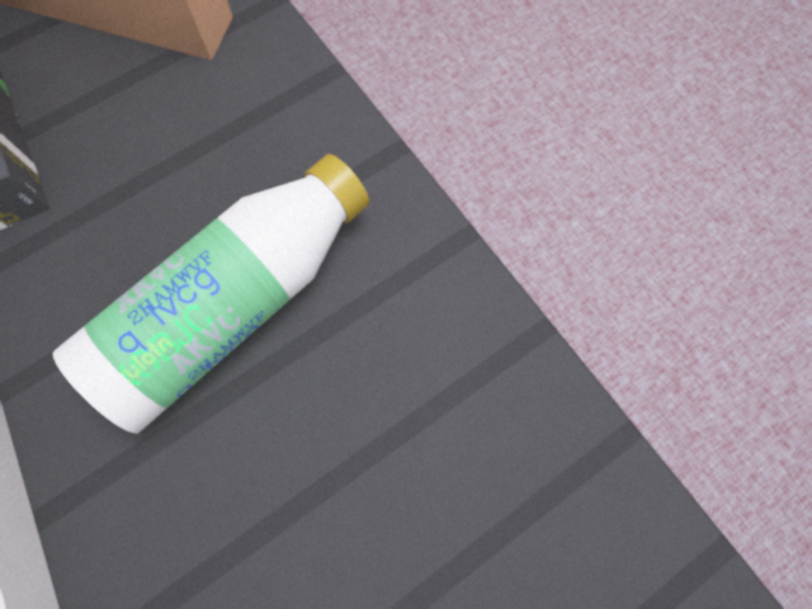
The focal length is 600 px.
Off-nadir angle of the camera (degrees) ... 18
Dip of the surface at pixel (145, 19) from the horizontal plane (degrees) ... 90
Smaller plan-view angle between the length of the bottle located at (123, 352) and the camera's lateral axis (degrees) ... 45
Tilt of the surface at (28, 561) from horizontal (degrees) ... 90
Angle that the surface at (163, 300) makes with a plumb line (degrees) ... 87
